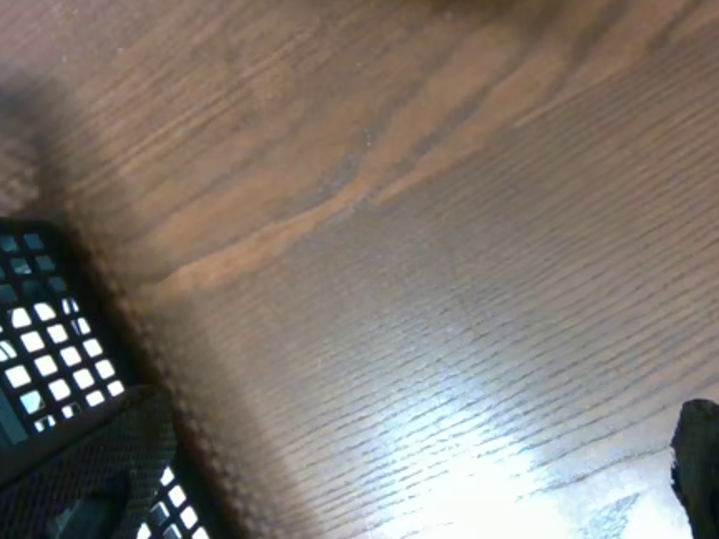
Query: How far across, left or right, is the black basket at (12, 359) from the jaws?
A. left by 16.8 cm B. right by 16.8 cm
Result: A. left by 16.8 cm
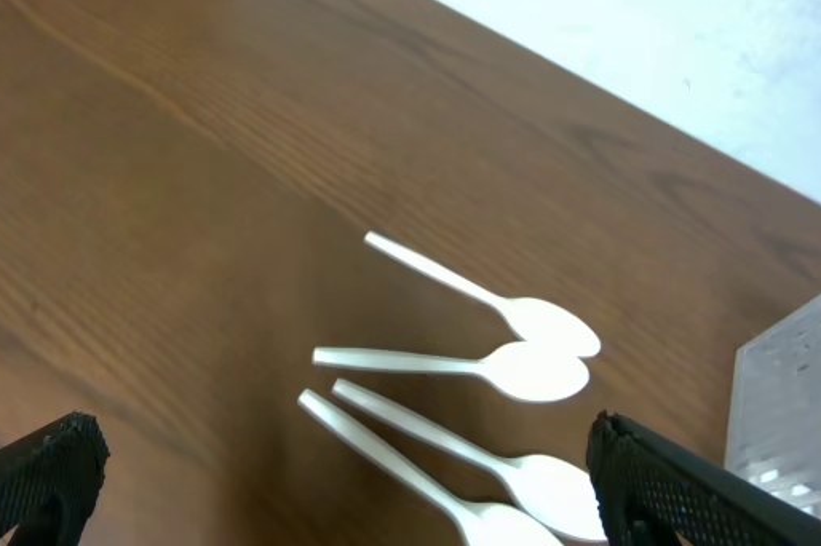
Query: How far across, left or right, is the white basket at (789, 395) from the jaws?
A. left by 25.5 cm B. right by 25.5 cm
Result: B. right by 25.5 cm
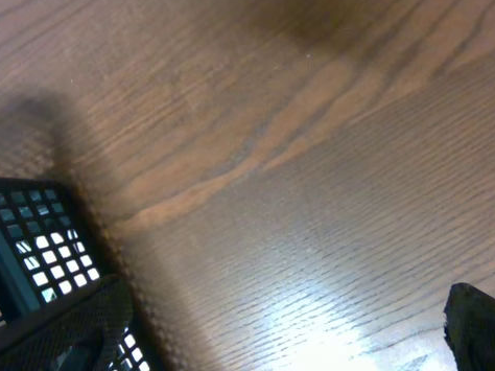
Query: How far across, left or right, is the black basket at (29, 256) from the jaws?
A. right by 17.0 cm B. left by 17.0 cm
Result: B. left by 17.0 cm
